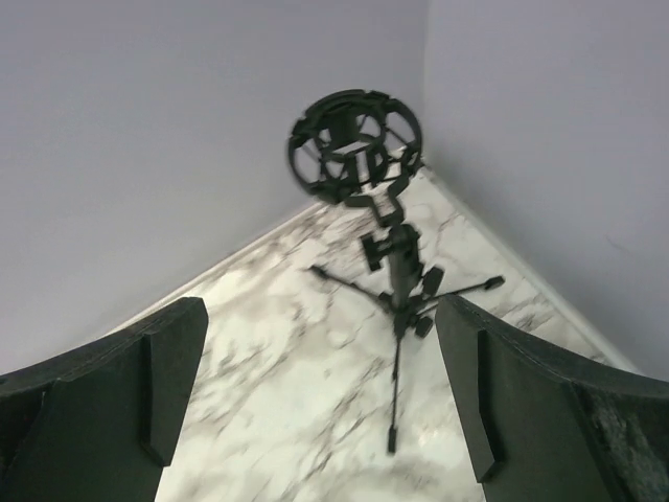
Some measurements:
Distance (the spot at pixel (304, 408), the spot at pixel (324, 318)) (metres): 0.09
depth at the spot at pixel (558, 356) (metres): 0.09
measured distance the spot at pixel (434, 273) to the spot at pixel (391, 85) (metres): 0.25
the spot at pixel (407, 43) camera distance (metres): 0.40
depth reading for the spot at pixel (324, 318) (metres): 0.43
